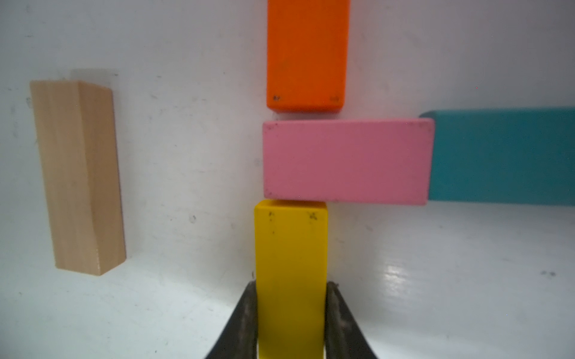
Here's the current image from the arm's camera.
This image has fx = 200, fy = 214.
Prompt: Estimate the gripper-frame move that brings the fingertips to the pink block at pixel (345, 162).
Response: right 0.6 inches, up 2.4 inches, forward 0.2 inches

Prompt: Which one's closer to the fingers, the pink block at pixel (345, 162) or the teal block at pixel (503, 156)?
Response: the pink block

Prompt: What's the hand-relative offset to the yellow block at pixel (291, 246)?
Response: left 0.1 inches, up 1.2 inches, back 0.1 inches

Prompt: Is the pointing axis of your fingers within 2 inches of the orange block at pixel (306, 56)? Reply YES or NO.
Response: NO

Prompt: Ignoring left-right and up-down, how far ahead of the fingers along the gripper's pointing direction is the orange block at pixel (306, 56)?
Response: 0.8 inches

